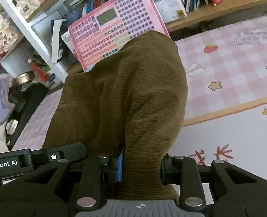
Camera distance of the pink checked desk mat at (x=243, y=70)?
0.285 metres
Which has more distance from the camera: the point at (x=255, y=44) or the pink button board at (x=116, y=25)?
the pink button board at (x=116, y=25)
Distance, the pink button board at (x=116, y=25) to the pink checked desk mat at (x=243, y=70)?
0.399 metres
For the point at (x=64, y=30) and the point at (x=215, y=179), whose distance to the camera is larger?
the point at (x=64, y=30)
Find the difference in distance from the camera, the point at (x=244, y=14) versus the point at (x=194, y=71).
0.124 metres
